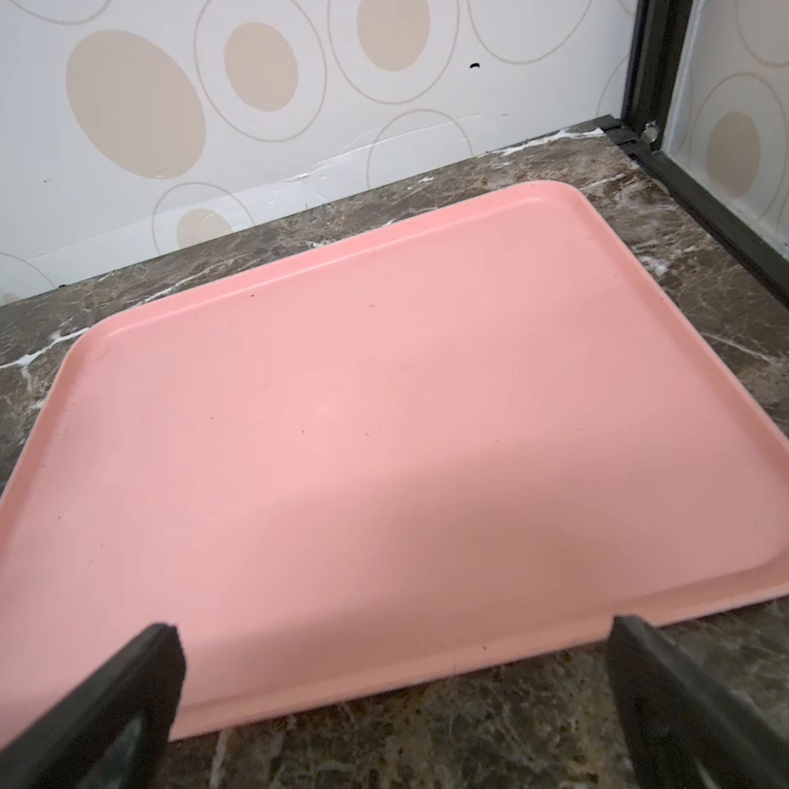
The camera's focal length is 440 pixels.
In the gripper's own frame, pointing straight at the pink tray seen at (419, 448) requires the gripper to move down.
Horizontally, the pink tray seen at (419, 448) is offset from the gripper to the right.
